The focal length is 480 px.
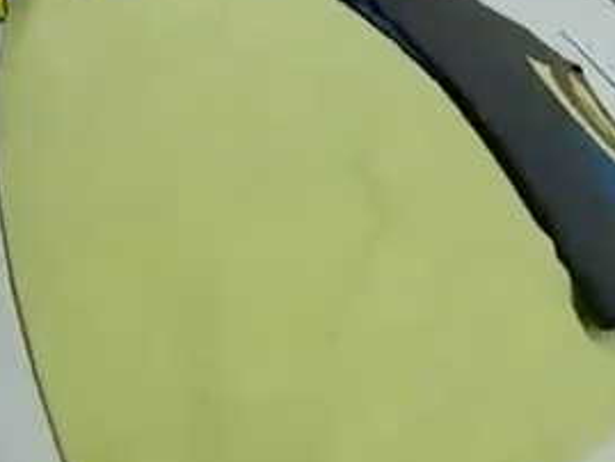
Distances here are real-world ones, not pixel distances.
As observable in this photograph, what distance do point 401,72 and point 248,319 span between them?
184 millimetres

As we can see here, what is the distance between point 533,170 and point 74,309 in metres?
0.233

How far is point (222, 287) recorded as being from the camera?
0.153m

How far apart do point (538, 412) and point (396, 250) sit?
83mm

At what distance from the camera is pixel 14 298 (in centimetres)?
13.4

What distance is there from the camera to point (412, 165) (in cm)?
21.6

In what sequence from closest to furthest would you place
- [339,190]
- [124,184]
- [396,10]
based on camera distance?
[124,184], [339,190], [396,10]

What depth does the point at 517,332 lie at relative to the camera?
178 mm

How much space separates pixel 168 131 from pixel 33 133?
0.186ft

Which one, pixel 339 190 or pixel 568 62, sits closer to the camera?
pixel 339 190

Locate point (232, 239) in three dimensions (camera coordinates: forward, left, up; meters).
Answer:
(0.165, 0.026, -0.003)

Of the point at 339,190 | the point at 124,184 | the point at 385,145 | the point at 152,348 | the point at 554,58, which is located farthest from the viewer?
the point at 554,58

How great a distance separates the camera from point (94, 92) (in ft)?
0.645

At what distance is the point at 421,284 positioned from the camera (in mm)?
177

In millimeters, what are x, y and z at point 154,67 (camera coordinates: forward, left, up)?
(216, 68, 81)

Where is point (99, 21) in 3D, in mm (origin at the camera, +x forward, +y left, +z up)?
(235, 106, 123)

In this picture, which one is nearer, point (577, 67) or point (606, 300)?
point (606, 300)

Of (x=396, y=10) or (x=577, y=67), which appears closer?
(x=396, y=10)

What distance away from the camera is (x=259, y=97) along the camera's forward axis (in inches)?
8.56

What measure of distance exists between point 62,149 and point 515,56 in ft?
1.094

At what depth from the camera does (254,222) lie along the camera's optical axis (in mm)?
172

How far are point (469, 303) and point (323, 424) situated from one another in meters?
0.079

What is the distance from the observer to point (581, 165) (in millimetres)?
272
